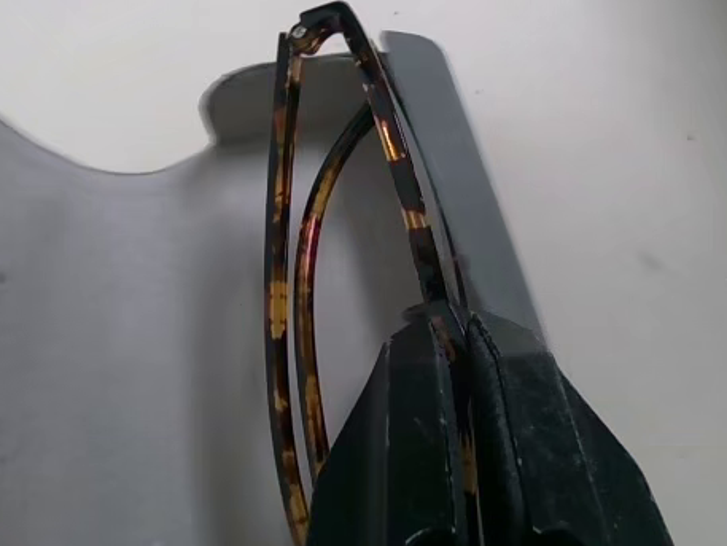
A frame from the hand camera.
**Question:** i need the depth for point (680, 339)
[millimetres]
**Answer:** It's 142 mm away.

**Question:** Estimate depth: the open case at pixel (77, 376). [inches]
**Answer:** That's 5.5 in.

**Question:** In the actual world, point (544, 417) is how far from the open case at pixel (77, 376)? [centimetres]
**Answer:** 10.9 cm

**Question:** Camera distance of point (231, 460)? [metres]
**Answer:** About 0.134 m.

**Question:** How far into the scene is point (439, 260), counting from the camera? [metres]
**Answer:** 0.101 m, roughly.

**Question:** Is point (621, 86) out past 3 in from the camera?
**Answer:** Yes.

